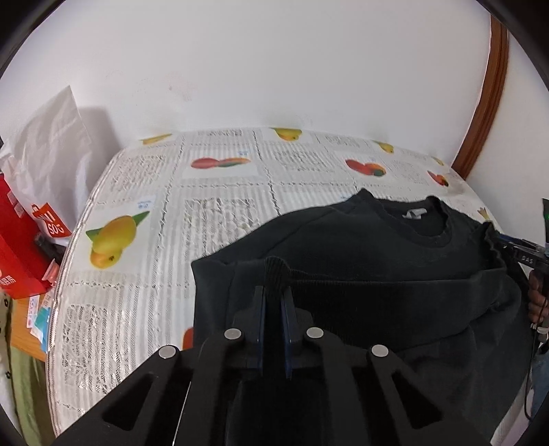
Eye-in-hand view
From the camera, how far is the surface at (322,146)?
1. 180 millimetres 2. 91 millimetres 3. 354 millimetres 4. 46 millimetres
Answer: 3
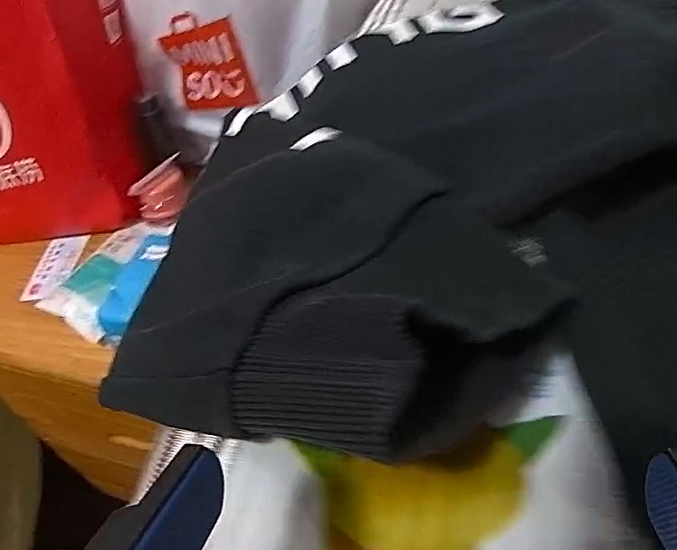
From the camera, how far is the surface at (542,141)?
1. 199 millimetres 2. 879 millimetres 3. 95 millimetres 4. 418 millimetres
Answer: 1
